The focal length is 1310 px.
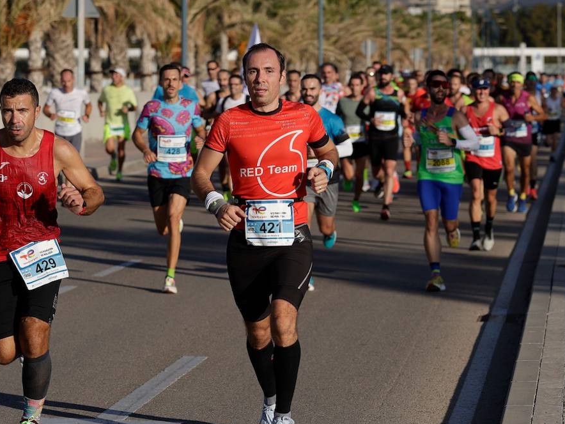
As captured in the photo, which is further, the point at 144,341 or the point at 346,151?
the point at 346,151

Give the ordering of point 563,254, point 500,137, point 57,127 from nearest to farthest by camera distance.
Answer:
point 563,254
point 500,137
point 57,127

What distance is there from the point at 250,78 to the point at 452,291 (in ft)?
18.0

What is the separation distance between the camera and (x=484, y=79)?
600 inches

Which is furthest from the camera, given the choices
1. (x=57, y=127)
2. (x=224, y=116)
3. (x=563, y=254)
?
(x=57, y=127)

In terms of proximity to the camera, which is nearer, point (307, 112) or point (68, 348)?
point (307, 112)

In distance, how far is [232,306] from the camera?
10.2 m

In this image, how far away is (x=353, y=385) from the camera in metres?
7.50

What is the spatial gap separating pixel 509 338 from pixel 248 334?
3.25 meters

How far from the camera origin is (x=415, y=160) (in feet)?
88.7

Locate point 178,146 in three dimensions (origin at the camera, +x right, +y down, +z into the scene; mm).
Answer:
(-890, -564, 11230)

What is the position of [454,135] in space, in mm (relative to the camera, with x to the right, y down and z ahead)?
(1498, -670, 11513)

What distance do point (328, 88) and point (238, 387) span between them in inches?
396

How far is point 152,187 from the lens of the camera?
1121 centimetres

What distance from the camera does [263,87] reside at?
5980 millimetres

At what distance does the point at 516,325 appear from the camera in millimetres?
9448

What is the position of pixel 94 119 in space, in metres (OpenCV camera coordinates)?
(-4.60, -2.27, 32.10)

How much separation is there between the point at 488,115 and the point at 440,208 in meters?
2.81

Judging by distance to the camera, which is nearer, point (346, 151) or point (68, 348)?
point (68, 348)

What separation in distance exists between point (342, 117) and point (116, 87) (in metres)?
5.14

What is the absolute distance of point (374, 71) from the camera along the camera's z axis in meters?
20.2

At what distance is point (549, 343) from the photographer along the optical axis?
7.98 m

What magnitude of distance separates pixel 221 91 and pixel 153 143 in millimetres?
7210
